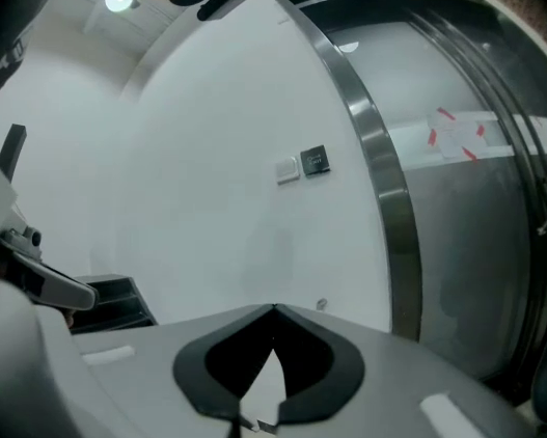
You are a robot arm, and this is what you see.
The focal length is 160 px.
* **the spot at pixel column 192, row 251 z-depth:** 72.8 centimetres
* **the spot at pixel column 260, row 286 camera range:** 54.0 centimetres
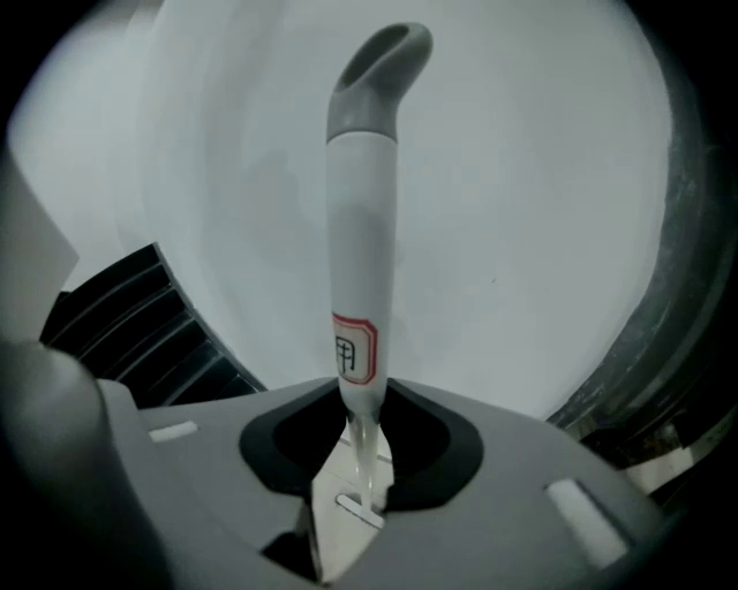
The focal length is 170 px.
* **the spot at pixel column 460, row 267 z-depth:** 12.4 centimetres
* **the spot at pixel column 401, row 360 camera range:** 18.8 centimetres
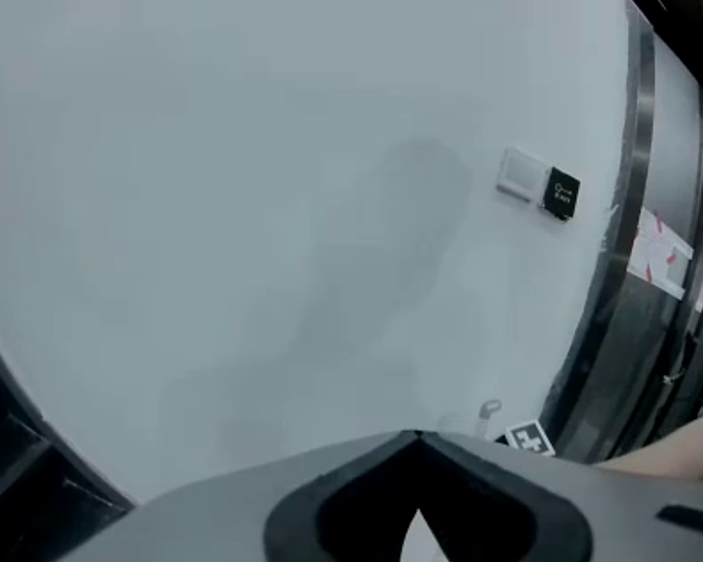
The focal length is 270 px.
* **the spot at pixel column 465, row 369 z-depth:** 48.5 centimetres
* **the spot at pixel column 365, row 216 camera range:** 44.9 centimetres
